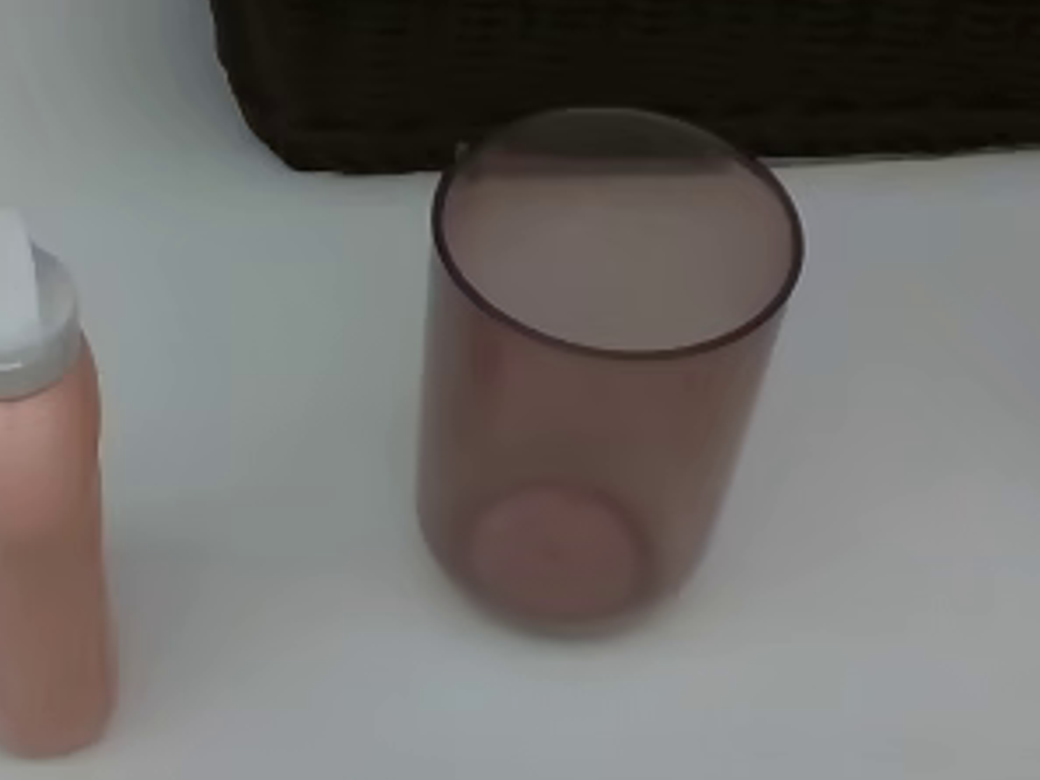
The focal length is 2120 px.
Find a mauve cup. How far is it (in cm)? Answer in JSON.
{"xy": [618, 253], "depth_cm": 43.9}
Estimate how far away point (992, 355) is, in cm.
51.5
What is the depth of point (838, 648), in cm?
45.9
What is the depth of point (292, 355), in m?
0.515
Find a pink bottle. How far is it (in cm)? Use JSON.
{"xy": [8, 379], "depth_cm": 37.1}
